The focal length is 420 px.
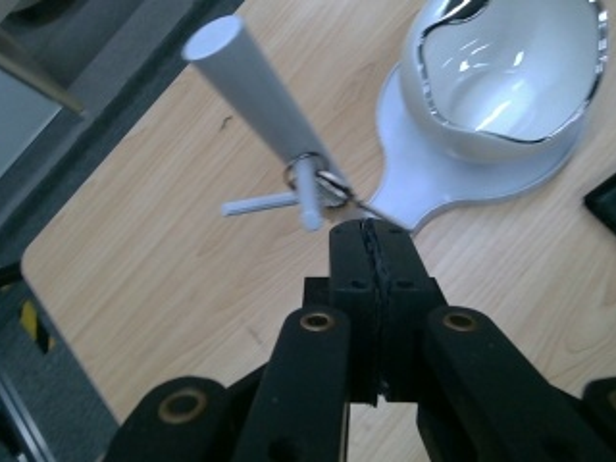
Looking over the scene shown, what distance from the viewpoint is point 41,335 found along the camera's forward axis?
122.2 centimetres

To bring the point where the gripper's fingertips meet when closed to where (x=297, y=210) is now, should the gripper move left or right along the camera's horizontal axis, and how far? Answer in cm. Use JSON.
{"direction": "left", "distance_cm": 2.3}

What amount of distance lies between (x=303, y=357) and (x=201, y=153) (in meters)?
0.406

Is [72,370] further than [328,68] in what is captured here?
Yes

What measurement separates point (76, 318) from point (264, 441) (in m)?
0.457

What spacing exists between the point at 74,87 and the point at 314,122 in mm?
1340

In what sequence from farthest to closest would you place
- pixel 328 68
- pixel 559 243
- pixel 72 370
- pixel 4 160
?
pixel 4 160, pixel 72 370, pixel 328 68, pixel 559 243

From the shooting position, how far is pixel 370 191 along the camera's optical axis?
0.370m

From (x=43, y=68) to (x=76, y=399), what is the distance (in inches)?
44.69

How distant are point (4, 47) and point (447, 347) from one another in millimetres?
1774

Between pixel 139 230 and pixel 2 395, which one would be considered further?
pixel 2 395

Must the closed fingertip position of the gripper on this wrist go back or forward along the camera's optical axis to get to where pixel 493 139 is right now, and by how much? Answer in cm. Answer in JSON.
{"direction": "forward", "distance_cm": 15.1}

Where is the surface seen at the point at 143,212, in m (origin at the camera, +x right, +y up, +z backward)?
(-0.173, 0.019, -0.445)

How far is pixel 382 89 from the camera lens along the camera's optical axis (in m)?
0.386

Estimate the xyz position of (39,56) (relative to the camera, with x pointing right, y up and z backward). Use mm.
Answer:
(-963, 626, -1522)

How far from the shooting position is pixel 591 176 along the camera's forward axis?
1.035ft

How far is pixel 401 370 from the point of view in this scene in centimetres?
8.1

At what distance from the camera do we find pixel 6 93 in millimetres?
1204

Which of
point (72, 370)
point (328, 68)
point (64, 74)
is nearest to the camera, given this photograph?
point (328, 68)

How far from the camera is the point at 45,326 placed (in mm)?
1226

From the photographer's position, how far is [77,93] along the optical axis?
1.407m

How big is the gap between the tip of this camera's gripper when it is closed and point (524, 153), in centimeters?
22.1

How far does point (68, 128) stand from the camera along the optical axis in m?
1.379

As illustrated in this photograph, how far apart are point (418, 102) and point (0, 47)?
5.186ft

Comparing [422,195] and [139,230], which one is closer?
[422,195]

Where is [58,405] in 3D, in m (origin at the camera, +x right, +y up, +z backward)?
(-0.674, -0.472, -1.145)

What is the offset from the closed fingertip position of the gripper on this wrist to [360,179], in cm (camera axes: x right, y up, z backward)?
(3.5, 5.4, -26.3)
